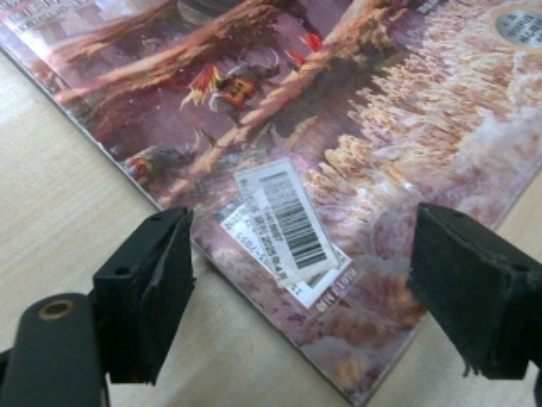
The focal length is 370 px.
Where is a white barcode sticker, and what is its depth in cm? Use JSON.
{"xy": [290, 233], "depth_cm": 11.7}
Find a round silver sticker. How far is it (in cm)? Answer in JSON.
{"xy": [524, 27], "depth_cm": 16.1}
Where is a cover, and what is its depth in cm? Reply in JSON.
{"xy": [412, 99], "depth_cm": 14.0}
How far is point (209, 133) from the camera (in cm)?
12.8
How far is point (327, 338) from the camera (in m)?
0.104
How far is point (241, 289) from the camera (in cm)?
11.0
